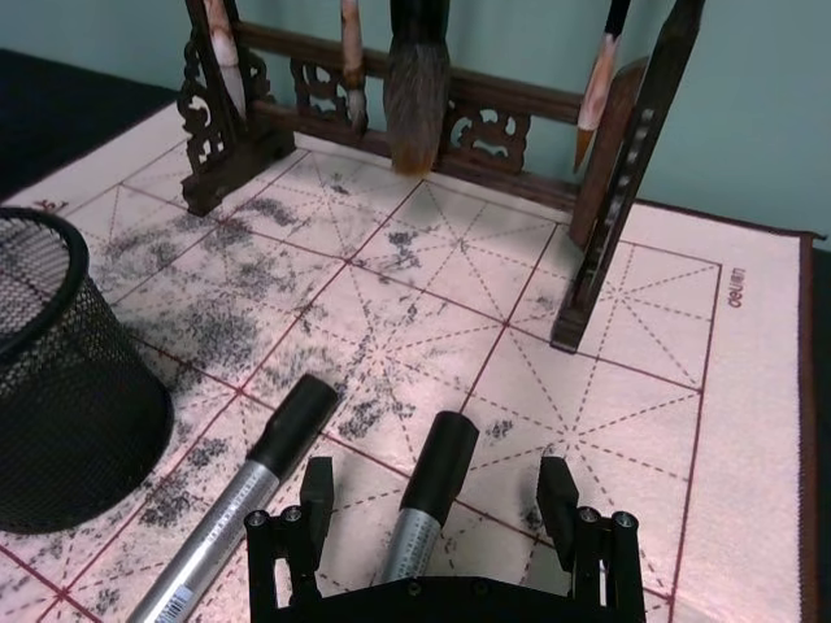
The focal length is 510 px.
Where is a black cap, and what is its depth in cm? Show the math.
Position in the image: (436, 480)
Opposite edges: (424, 511), (461, 416)
Size in pixels = sqrt((461 - 424)^2 + (511 - 416)^2) = 102 px
True size ≈ 4.1 cm
Distance from the camera = focal length * true size / size in pixels = 510 * 4.1 / 102 = 20.5 cm
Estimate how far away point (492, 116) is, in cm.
25.9
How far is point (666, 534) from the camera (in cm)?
19.6
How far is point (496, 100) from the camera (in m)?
0.24
